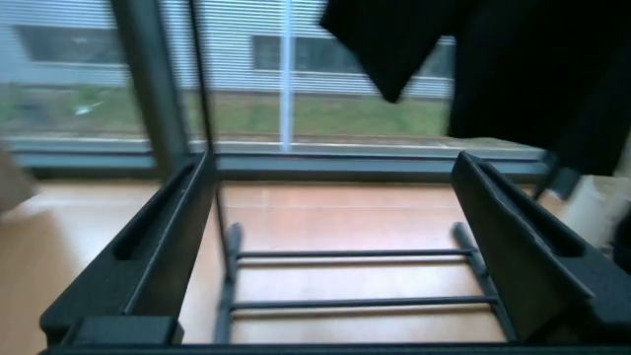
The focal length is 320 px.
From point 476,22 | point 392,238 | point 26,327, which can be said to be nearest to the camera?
point 476,22

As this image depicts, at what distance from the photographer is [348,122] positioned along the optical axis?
1.235 m

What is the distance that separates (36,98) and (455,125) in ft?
4.486

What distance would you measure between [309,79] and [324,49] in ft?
0.370

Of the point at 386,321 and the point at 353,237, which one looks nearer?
the point at 386,321

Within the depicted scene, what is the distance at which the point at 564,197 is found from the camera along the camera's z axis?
1.330 meters

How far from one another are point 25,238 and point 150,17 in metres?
0.803

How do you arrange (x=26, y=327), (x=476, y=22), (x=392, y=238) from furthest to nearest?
(x=392, y=238) > (x=26, y=327) > (x=476, y=22)

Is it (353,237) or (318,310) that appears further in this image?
(353,237)

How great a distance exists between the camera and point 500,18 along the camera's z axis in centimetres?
45.8

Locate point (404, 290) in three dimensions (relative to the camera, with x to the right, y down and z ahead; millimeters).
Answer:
(271, 329, 946)

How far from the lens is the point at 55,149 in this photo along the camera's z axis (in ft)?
4.023

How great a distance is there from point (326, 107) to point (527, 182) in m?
0.945

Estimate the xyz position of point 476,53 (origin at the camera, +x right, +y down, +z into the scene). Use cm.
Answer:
(25.5, -19.4, 49.8)

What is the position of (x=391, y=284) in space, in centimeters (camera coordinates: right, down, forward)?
(23.6, 31.5, 95.7)

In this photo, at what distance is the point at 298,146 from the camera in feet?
4.212

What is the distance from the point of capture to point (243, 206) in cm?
116.9

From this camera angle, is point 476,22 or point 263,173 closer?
point 476,22

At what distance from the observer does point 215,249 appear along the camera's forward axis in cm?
102.2

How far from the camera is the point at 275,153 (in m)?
1.296

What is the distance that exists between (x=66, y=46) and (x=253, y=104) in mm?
626

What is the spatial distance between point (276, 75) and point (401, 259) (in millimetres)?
744

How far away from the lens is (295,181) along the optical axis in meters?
1.278
